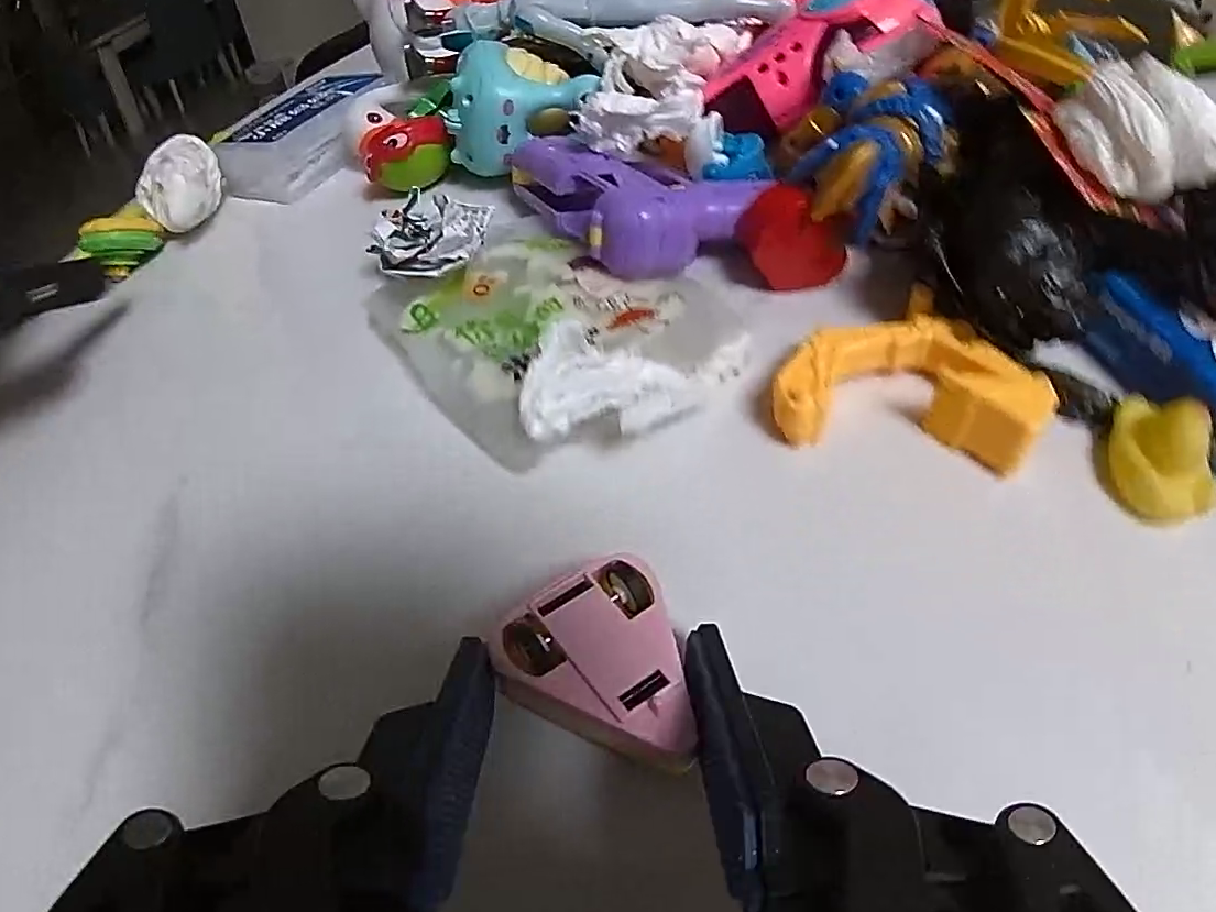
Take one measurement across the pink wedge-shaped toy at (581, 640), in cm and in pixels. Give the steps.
True size: about 3.5 cm
Edges: (559, 577), (620, 752)
Size in the image = sqrt((620 - 559)^2 + (752 - 577)^2) = 185 px
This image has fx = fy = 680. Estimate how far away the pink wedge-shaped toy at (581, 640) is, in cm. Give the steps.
Depth = focal length * true size / size in the image = 680 * 3.5 / 185 = 12.9 cm
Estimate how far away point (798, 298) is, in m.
0.188
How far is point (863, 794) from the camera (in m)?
0.070
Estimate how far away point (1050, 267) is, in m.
0.135
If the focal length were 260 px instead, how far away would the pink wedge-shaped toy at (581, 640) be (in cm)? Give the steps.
Depth = focal length * true size / size in the image = 260 * 3.5 / 185 = 4.9 cm
